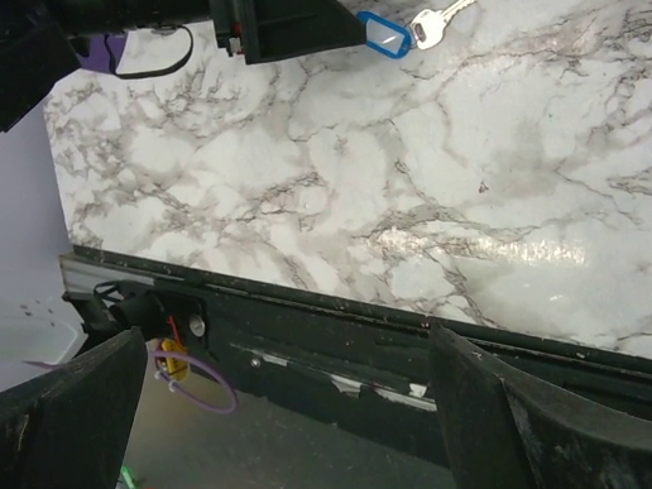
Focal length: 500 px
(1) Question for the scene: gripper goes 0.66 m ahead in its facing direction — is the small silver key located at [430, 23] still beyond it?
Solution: no
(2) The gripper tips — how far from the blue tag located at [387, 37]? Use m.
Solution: 0.307 m
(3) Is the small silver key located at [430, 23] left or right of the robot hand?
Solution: right
